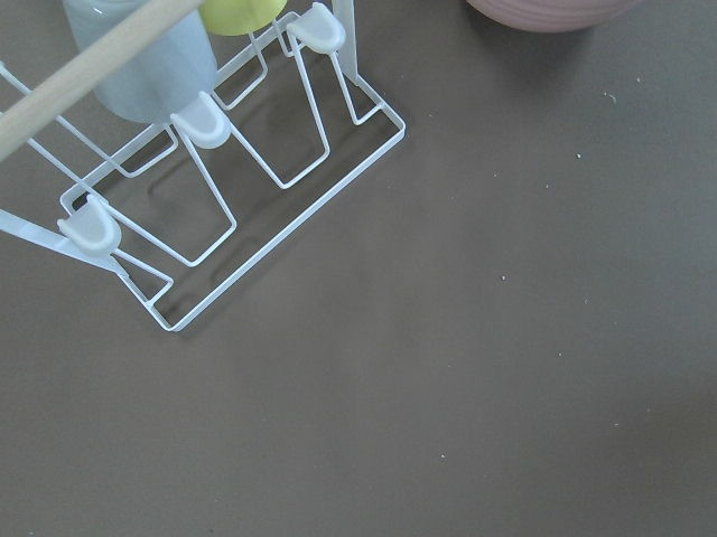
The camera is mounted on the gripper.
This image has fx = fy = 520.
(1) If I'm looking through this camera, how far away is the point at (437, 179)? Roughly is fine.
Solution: 0.39 m.
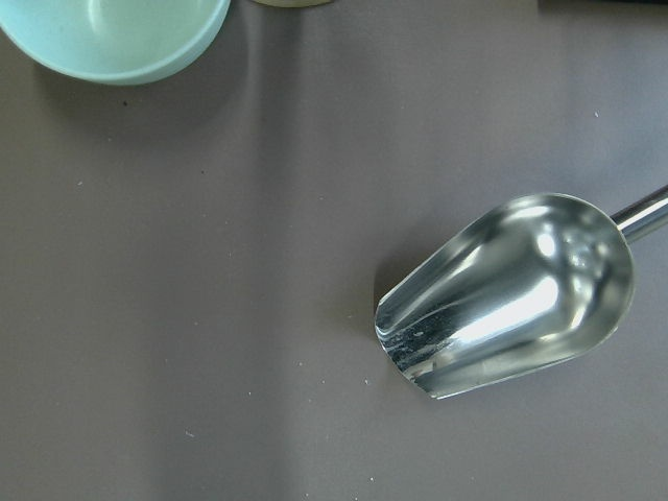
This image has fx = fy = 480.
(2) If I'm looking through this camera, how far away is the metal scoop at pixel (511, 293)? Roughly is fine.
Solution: 0.28 m.
